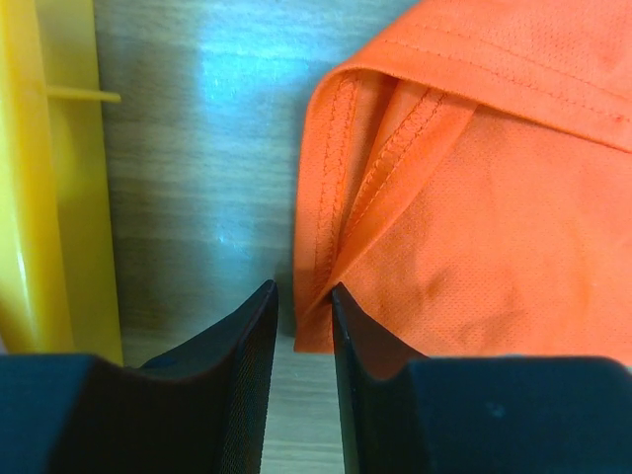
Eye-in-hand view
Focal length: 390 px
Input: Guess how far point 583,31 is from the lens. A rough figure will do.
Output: approx. 12 cm
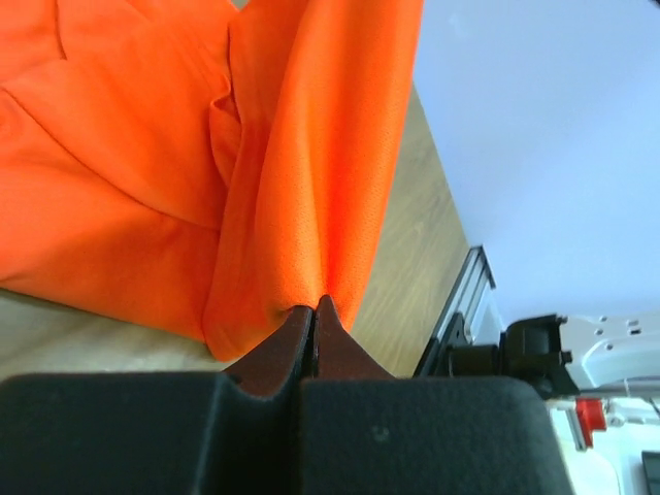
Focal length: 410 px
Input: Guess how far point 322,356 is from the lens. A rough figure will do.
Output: approx. 9 cm
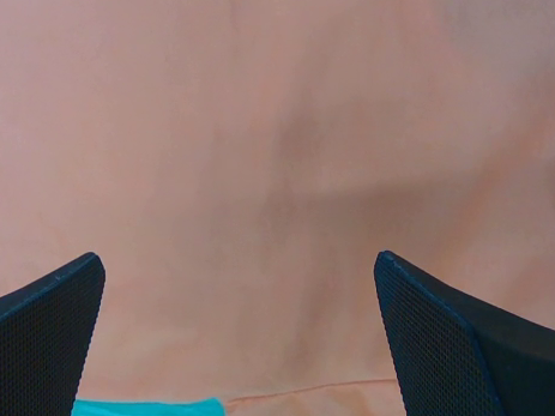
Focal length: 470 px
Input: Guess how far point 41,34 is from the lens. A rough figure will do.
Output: approx. 28 cm
